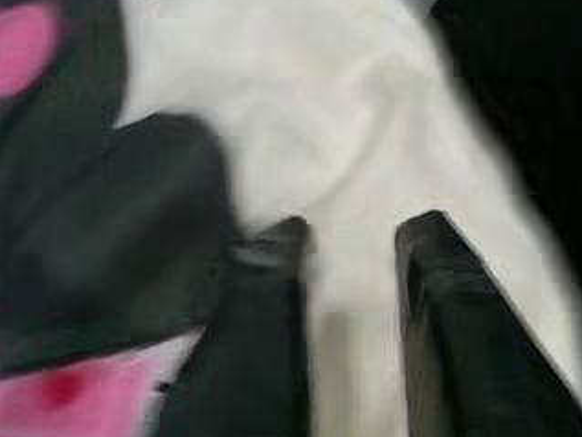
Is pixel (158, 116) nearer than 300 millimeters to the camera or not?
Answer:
Yes
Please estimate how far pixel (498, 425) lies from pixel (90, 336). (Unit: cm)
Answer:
Around 7 centimeters
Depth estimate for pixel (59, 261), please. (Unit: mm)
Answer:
Around 121 millimeters
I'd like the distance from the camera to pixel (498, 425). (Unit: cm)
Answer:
Around 7 centimeters
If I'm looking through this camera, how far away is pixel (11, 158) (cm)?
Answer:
Around 13 centimeters
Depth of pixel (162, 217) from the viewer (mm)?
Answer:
Around 128 millimeters
